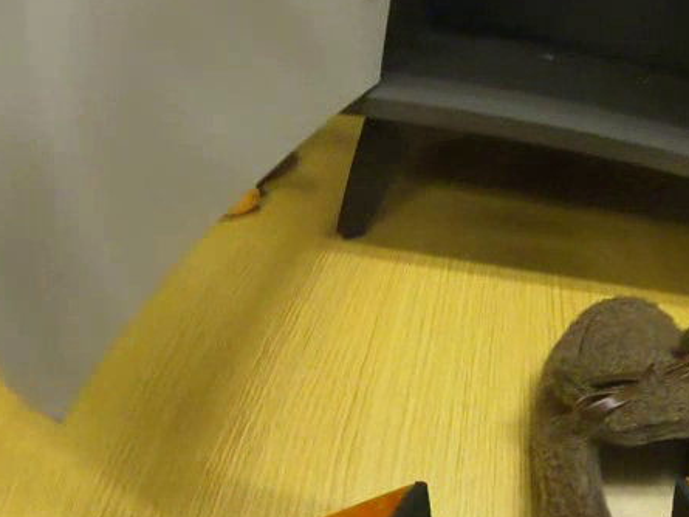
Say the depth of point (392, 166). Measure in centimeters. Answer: 32.2 cm
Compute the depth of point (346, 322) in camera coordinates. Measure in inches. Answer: 11.2 in
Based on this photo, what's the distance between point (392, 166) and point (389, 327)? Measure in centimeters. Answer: 12.0 cm
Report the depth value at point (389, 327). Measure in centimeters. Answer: 27.9 cm
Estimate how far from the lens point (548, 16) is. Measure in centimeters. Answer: 41.3 cm
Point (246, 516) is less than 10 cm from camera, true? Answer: no
